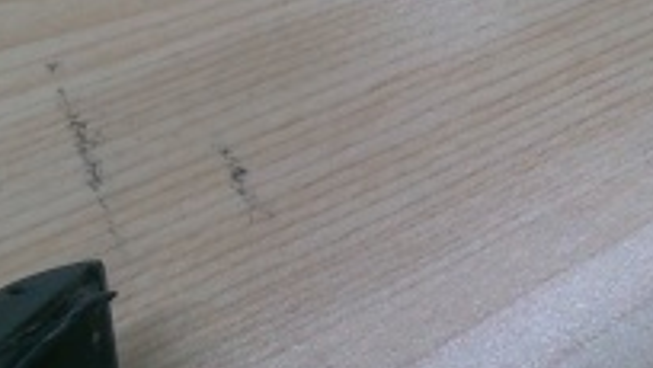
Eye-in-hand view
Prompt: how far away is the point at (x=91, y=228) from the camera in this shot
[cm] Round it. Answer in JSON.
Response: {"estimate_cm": 11}

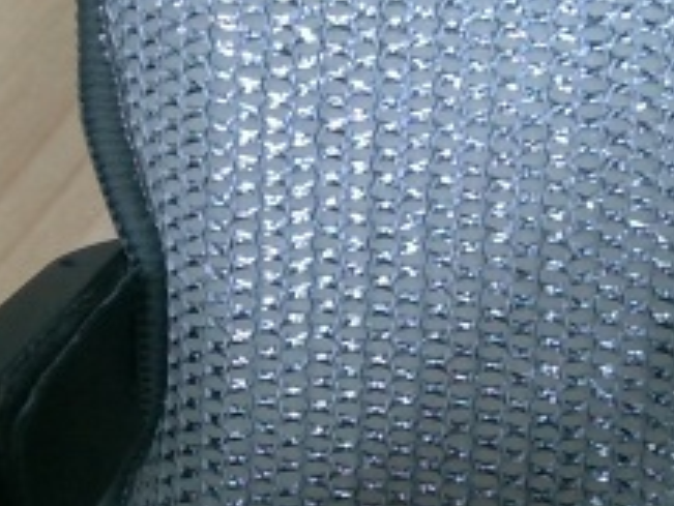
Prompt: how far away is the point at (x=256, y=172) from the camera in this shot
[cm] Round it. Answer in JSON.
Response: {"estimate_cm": 8}

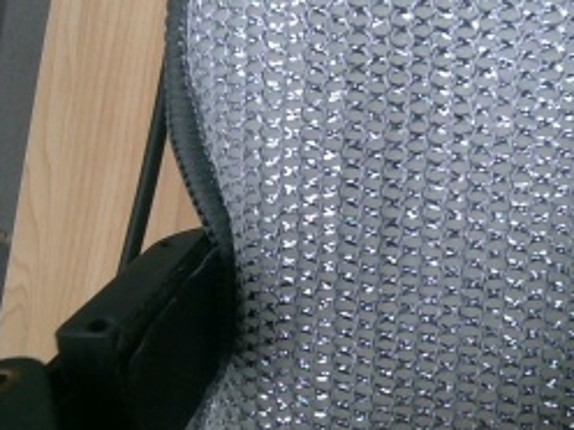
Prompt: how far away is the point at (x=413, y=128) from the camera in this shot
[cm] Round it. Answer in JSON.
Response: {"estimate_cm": 8}

